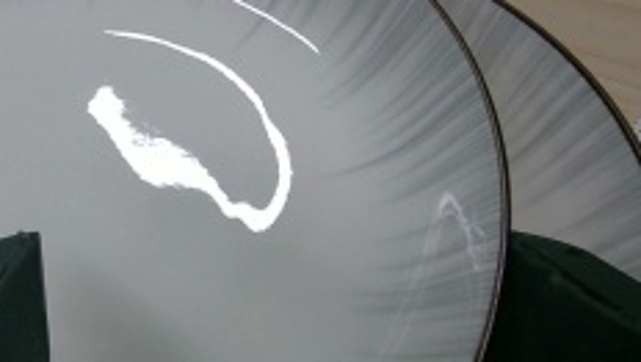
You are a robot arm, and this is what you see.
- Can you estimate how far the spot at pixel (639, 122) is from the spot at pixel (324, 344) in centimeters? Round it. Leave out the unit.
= 11
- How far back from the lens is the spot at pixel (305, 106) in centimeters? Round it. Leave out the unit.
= 16
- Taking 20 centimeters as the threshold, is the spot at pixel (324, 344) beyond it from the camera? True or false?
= false
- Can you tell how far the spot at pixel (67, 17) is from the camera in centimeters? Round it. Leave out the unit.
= 17
